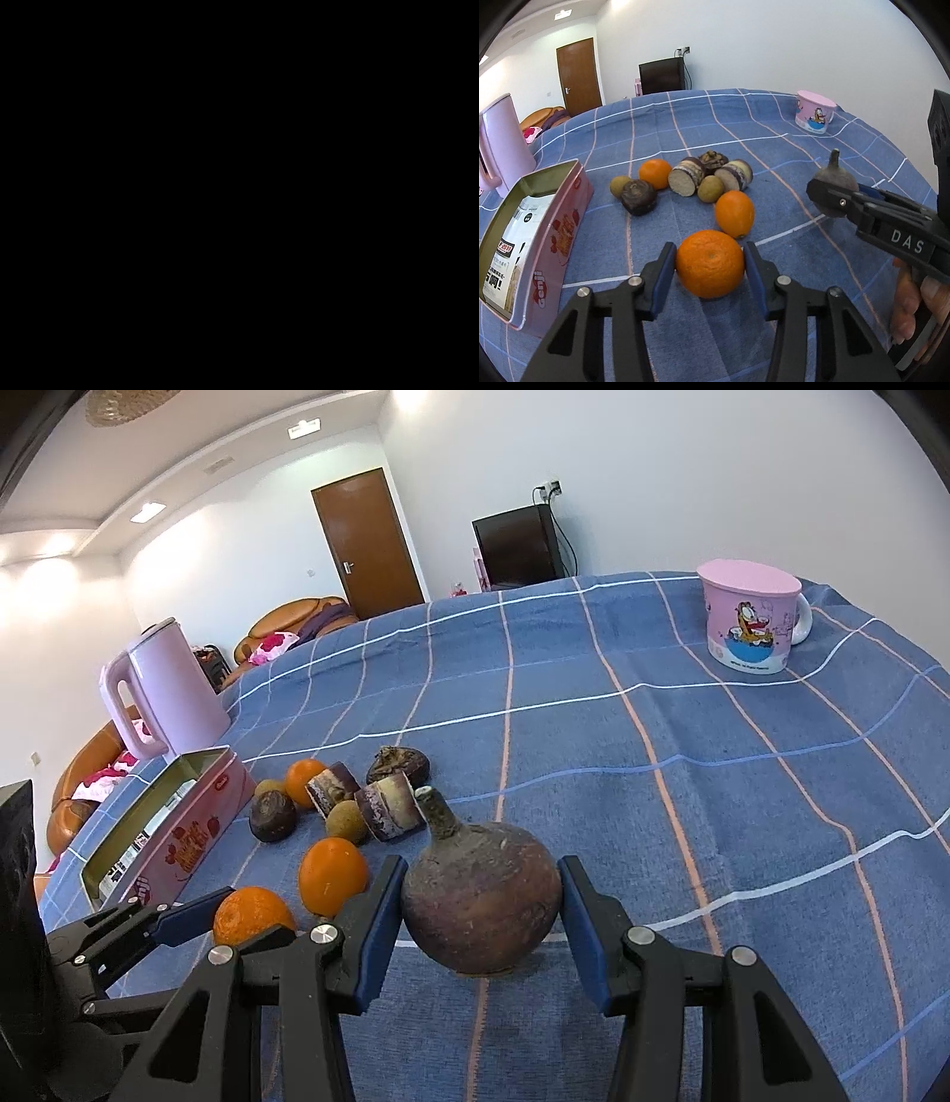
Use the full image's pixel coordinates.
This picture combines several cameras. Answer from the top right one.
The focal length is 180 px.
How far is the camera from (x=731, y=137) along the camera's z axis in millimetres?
298

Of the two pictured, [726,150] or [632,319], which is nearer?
[632,319]

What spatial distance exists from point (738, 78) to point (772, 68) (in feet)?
0.973

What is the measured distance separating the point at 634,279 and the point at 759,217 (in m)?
0.125

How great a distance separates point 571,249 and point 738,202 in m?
0.168

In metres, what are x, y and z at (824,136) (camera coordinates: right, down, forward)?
(0.269, -0.150, 0.337)

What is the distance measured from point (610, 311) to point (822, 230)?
0.595ft

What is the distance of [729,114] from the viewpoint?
370 mm

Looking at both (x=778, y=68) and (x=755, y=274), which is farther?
(x=778, y=68)

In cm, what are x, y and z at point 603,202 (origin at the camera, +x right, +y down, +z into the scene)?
(-12.3, 0.2, 18.3)

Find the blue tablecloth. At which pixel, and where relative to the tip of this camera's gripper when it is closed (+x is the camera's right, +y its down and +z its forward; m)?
(774, 141), offset (0.112, -0.138, 0.156)

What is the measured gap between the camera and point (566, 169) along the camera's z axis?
17.5 cm

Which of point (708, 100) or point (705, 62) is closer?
point (708, 100)

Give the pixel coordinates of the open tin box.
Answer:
(550, 223)

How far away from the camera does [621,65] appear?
1.994 metres

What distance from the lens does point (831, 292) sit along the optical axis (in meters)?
0.060

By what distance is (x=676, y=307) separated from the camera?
0.106 metres

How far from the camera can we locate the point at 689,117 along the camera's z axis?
352mm

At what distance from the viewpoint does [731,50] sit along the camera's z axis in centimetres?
96.9
